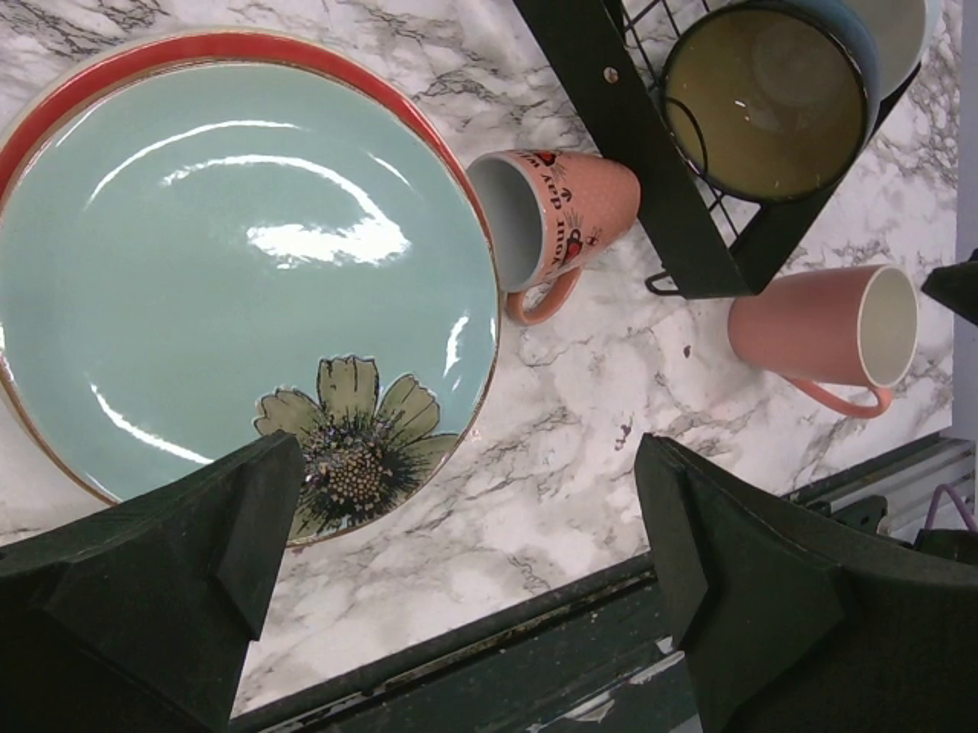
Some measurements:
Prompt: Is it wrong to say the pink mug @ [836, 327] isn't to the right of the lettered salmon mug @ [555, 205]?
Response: yes

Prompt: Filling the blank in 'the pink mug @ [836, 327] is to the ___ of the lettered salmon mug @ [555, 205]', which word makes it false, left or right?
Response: left

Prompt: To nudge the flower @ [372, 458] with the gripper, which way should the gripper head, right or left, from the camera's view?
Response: left

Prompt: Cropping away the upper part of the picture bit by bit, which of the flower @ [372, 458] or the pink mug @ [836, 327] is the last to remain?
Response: the flower

